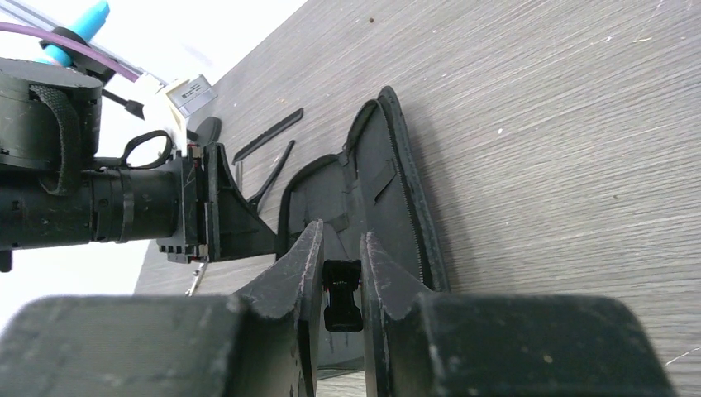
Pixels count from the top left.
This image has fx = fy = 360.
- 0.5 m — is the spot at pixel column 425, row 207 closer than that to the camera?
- Yep
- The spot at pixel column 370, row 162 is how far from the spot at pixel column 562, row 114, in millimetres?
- Close to 151 mm.
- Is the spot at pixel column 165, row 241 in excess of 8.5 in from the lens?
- Yep
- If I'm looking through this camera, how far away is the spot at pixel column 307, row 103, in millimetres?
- The camera is 482 mm from the spot at pixel column 307, row 103.
